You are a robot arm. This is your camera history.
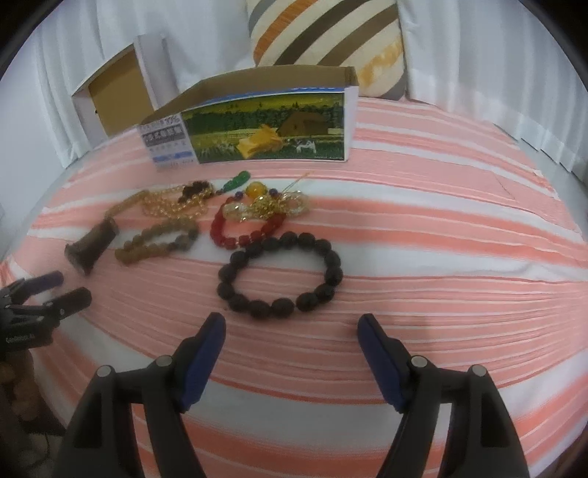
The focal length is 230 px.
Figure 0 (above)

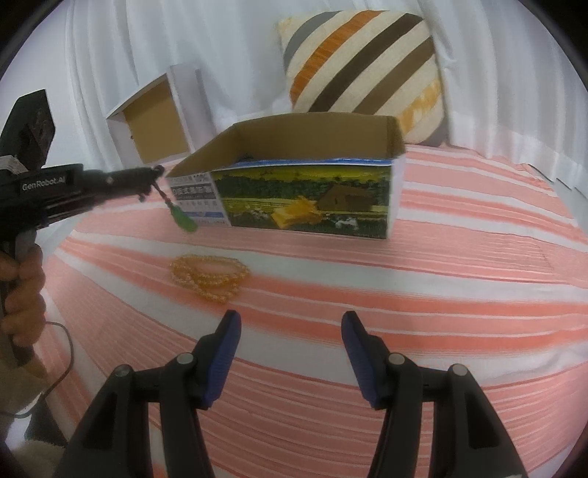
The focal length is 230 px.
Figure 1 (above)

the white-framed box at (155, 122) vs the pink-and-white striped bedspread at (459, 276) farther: The white-framed box.
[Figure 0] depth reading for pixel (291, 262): 15.4 cm.
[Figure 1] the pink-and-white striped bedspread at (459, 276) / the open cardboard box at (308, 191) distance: 16.3 cm.
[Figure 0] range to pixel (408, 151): 24.3 cm.
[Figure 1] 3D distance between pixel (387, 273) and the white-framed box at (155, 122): 90.3 cm.
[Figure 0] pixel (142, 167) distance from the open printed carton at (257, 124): 23.6 cm.
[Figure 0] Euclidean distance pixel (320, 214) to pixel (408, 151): 17.6 cm.
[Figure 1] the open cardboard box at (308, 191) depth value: 20.4 cm.
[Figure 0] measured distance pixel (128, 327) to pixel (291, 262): 13.3 cm.
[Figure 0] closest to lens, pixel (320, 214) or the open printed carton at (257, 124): Pixel (320, 214).
